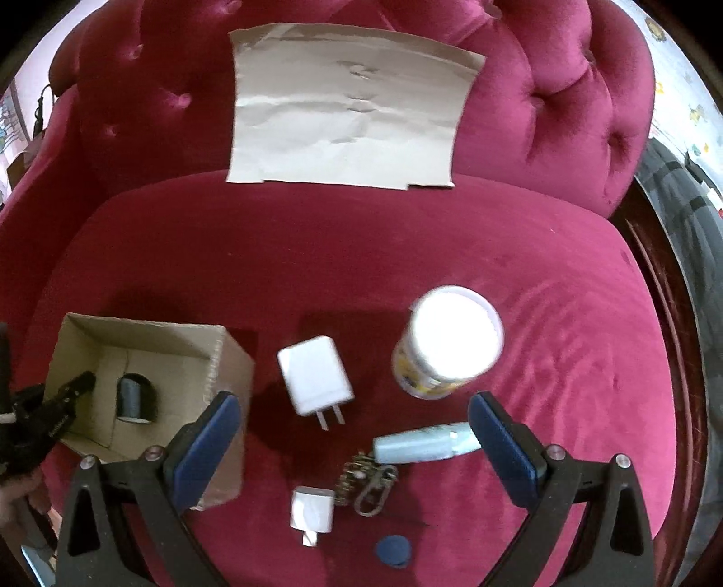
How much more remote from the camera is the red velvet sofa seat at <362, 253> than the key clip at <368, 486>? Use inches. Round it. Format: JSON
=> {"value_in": 4}
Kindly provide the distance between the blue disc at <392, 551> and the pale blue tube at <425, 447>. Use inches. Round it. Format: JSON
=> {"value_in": 4}
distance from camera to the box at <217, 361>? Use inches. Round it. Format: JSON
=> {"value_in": 6}
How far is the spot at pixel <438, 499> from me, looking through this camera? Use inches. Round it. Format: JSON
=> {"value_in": 7}
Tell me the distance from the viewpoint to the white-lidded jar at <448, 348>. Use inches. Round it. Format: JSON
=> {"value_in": 6}
